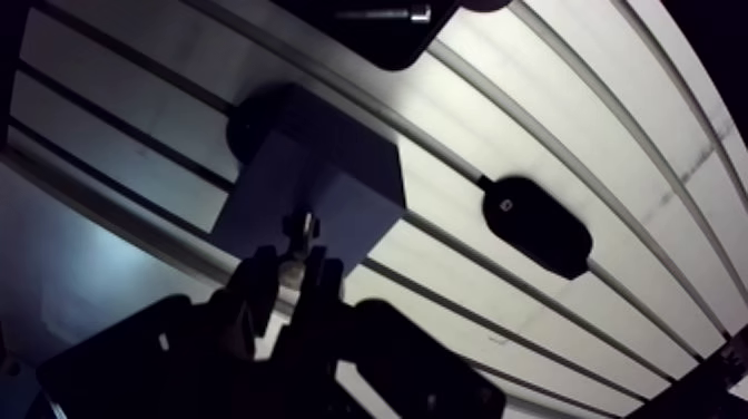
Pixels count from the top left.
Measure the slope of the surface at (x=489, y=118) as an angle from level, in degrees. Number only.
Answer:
0
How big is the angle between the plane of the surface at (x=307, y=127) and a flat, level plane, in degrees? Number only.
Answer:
90
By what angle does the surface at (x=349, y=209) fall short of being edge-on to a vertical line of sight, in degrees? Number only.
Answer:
88
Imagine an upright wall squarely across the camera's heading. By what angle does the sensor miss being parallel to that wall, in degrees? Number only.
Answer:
56
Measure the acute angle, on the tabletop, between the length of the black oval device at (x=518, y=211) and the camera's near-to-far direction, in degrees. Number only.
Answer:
61
